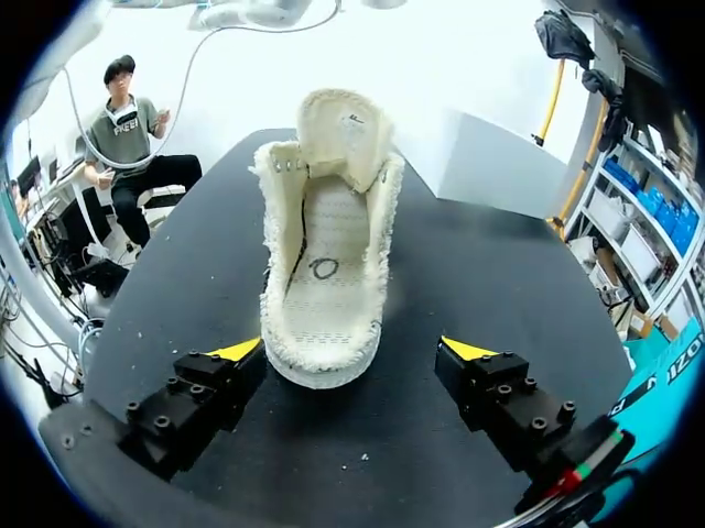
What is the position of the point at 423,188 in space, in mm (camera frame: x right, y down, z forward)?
(114, -120, 353)

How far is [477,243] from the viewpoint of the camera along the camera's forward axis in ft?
0.865

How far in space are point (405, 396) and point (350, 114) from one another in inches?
8.35

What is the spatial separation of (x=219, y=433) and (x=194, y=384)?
0.072m

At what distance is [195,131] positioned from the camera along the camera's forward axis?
45.89 inches

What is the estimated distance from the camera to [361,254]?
203 millimetres

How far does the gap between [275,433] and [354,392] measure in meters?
0.056

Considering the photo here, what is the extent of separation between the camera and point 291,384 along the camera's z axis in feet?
0.416

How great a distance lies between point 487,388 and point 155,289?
24.5 centimetres

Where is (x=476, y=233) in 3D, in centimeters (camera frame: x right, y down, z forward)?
(16.5, -3.8, 28.0)

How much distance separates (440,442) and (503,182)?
1.240 ft

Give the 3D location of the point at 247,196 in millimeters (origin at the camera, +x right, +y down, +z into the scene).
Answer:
(-140, -87, 275)

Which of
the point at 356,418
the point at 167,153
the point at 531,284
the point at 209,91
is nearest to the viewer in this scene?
the point at 356,418

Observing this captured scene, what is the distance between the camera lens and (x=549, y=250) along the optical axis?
289 mm

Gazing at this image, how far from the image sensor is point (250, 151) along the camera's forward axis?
16.20 inches

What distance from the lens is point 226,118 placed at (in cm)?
115.9

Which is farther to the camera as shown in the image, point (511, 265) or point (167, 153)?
point (167, 153)

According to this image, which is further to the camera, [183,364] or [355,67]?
[355,67]

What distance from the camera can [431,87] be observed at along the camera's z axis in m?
1.112

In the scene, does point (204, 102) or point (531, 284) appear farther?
point (204, 102)

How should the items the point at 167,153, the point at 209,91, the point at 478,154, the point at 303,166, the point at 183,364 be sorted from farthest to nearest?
the point at 167,153 → the point at 209,91 → the point at 478,154 → the point at 303,166 → the point at 183,364

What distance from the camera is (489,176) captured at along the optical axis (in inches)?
12.00

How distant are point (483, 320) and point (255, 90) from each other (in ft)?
5.281
